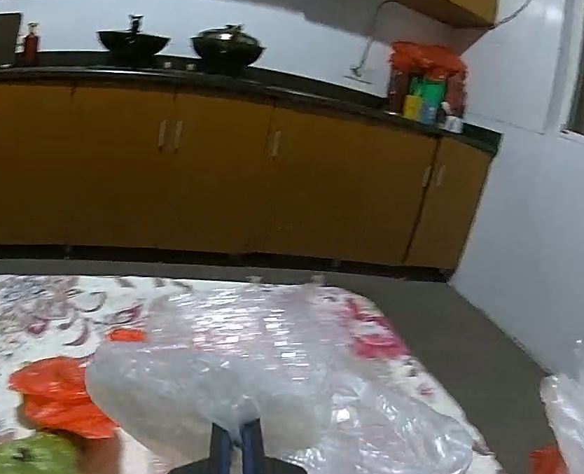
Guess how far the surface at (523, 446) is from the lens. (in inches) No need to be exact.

The depth is 44in.

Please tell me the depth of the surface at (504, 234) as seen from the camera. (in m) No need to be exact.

Roughly 1.97m.

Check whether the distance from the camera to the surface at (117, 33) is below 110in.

yes

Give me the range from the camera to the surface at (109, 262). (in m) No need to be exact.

The depth is 1.64m.

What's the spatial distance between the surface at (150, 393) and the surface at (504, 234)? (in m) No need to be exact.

The distance is about 2.16m.

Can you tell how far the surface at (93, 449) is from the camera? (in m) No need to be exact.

Approximately 0.25m.

